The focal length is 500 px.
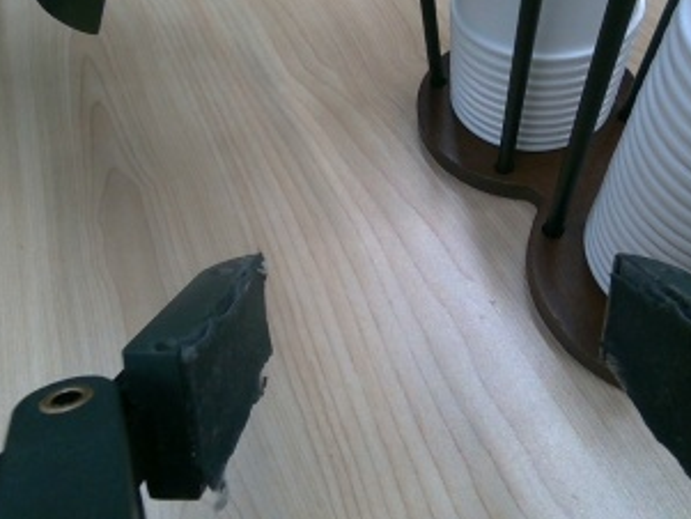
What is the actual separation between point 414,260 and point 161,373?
0.505ft

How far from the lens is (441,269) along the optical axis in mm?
207

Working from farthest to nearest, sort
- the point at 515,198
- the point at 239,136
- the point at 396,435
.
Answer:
the point at 239,136, the point at 515,198, the point at 396,435

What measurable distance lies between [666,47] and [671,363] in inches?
3.48

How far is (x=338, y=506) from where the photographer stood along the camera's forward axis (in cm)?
16.9

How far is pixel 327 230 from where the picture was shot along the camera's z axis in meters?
0.229

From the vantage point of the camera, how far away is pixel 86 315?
0.752ft

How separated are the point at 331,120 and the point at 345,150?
23 mm

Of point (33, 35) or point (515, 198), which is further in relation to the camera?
point (33, 35)

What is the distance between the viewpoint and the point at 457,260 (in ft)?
0.683

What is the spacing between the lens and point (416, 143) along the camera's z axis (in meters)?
0.246

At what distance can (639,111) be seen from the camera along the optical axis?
13.4 centimetres

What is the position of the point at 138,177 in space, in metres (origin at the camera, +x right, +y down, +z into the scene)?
(-0.105, -0.042, 0.268)

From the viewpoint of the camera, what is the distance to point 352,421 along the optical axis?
18.2 centimetres

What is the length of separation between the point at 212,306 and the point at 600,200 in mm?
144

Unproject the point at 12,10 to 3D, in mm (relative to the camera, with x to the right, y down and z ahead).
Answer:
(-233, -176, 376)

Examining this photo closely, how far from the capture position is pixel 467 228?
0.216 m

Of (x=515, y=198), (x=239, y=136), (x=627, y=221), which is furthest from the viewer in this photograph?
(x=239, y=136)

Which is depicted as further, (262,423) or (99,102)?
(99,102)

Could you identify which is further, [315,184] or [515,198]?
[315,184]

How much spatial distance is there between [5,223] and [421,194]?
0.685ft

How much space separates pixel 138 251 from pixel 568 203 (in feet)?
0.623

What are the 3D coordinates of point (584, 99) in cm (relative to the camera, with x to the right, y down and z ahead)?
(7.1, -4.7, 14.1)
